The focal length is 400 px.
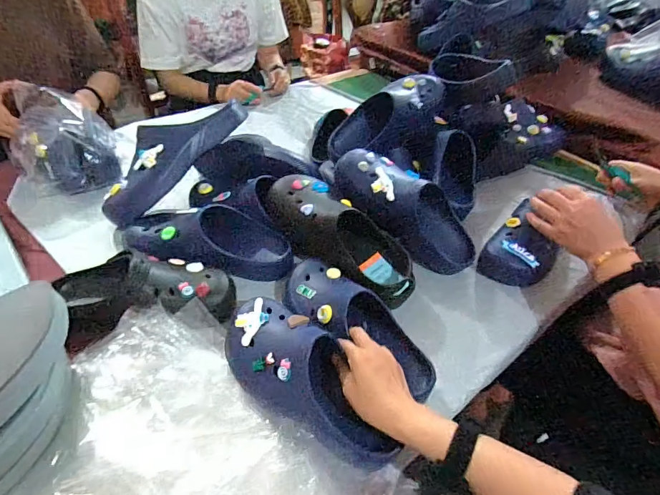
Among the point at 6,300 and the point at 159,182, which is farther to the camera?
the point at 159,182

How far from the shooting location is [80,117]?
77.5 cm

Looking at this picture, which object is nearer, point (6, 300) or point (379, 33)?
point (6, 300)

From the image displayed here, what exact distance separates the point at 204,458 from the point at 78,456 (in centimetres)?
13.2

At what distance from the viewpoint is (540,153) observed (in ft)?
2.983

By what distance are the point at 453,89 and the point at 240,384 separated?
0.640 m

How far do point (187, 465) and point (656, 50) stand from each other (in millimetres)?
1211

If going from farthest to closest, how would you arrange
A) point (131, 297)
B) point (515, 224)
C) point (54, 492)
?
point (515, 224) > point (131, 297) > point (54, 492)

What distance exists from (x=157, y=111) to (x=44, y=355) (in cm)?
119.1

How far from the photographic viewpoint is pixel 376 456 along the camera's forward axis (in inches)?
17.60

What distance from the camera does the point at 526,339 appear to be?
599 mm

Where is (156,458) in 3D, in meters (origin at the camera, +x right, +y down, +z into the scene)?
(-0.189, 0.230, 0.436)

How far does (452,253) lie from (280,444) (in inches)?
15.26

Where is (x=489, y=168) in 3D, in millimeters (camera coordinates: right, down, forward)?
(328, -162, 823)

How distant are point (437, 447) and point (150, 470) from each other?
30.1 centimetres

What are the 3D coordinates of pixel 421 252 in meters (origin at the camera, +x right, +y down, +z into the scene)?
(0.146, 0.007, 0.639)

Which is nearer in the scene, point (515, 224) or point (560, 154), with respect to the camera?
point (515, 224)

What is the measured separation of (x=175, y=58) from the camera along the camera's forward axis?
111.1 centimetres

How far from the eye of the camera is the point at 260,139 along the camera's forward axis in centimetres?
77.5

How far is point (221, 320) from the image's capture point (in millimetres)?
556

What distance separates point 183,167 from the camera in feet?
2.230

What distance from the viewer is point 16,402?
415 mm

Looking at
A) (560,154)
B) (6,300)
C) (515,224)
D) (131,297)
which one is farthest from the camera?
(560,154)
